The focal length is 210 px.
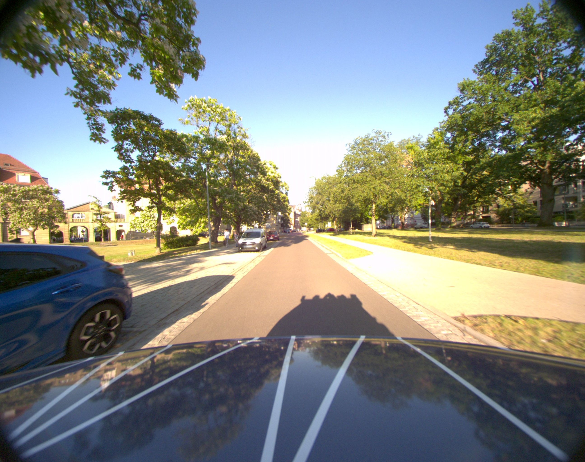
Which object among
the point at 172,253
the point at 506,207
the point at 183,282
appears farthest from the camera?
the point at 506,207

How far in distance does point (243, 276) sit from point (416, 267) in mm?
6643

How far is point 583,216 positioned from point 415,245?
7776 millimetres

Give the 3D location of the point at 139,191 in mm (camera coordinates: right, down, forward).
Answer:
(-8926, -2415, 11886)

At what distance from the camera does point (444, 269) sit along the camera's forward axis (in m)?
7.06

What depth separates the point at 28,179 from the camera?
49.0 meters

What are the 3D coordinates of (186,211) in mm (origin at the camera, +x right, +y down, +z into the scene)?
(-12974, -2583, 24963)

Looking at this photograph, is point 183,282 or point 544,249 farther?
point 544,249

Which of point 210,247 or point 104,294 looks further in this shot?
point 210,247

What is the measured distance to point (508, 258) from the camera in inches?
302

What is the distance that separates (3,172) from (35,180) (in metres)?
4.64

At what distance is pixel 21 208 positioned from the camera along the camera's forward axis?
41285 mm

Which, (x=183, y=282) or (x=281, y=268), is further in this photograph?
(x=281, y=268)

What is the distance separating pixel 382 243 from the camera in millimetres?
16338

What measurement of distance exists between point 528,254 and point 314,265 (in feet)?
27.6

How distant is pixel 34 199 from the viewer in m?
40.5

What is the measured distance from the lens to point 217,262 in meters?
11.2

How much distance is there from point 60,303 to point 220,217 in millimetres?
21188

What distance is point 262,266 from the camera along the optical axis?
384 inches

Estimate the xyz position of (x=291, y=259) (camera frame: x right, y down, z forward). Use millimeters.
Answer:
(-149, 1485, 11587)

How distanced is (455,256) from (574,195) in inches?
2406

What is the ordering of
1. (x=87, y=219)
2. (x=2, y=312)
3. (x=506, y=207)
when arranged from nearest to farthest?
(x=2, y=312) → (x=506, y=207) → (x=87, y=219)

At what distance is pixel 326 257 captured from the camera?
1174cm
